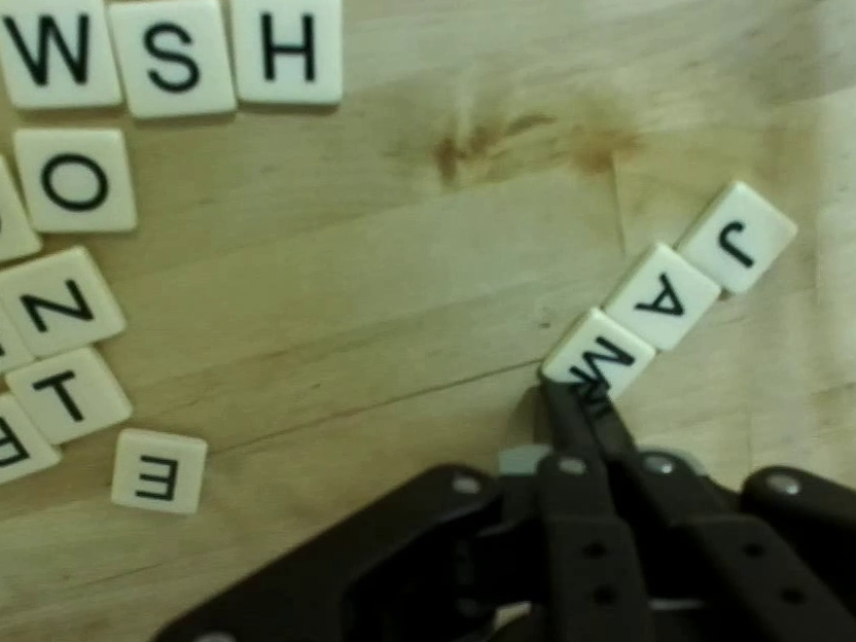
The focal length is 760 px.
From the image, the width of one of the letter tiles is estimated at 0.8 inches.
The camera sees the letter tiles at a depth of 5.5 inches.
